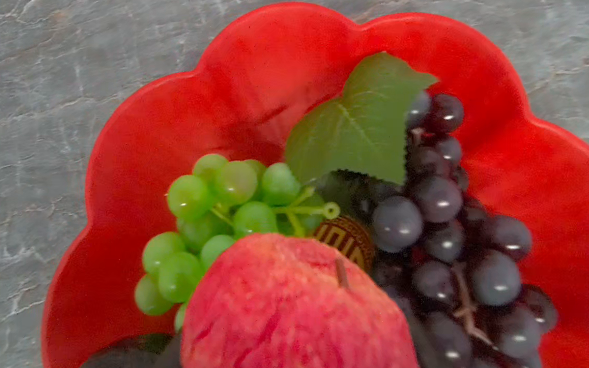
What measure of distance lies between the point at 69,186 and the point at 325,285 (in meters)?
0.224

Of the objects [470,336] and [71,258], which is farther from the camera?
[71,258]

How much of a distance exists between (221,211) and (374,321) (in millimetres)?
99

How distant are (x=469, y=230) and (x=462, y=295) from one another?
0.99 inches

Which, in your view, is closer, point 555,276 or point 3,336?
point 555,276

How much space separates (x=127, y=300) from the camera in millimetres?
184

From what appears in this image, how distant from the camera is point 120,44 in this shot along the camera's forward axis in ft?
0.799

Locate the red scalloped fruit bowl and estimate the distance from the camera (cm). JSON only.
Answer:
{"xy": [274, 47], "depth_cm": 18.5}

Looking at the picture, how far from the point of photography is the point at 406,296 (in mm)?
142

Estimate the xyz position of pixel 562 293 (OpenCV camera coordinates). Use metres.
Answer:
(0.116, 0.043, 0.158)

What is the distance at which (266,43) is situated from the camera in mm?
183

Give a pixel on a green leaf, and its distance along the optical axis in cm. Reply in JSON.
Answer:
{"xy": [360, 122], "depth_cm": 14.7}

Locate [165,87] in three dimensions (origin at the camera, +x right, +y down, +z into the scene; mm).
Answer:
(-67, -48, 178)

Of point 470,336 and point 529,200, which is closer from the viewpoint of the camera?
point 470,336

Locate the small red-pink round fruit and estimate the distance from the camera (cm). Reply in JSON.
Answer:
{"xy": [290, 309], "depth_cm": 6.8}

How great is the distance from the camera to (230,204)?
0.155 meters

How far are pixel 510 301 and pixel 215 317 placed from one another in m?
0.114

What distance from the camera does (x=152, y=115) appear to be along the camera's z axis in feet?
0.600

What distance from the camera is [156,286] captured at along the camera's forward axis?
154mm

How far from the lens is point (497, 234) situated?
5.56 inches
